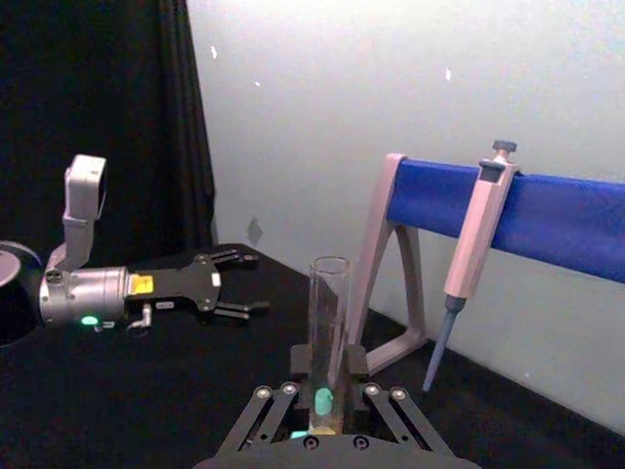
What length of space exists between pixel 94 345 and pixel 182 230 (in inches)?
20.72

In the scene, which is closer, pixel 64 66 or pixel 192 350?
pixel 192 350

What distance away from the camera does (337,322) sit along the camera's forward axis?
137 millimetres

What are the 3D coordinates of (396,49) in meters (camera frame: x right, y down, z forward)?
(0.117, -0.250, 0.515)

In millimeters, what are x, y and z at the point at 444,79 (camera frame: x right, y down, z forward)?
(166, -191, 472)

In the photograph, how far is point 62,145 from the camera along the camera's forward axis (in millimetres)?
852

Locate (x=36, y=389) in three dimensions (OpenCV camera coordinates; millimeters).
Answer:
(-328, 185, 457)

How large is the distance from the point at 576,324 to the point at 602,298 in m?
0.04

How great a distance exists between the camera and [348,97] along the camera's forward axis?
1.980 feet

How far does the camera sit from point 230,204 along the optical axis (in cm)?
98.4

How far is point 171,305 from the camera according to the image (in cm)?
41.3

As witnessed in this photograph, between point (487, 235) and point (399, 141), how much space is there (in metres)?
0.26

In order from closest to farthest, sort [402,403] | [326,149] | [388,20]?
1. [402,403]
2. [388,20]
3. [326,149]

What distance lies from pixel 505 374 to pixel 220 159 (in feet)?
2.56

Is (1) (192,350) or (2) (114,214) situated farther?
(2) (114,214)

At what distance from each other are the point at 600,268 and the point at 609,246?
0.02 m

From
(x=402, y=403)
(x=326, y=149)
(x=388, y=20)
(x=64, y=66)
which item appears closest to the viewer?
(x=402, y=403)

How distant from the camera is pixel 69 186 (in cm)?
30.3

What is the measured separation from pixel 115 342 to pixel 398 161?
0.46 m

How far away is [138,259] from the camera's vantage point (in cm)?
101.6

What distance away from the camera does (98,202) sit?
12.56 inches

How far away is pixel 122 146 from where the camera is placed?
0.93m

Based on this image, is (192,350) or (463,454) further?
(192,350)
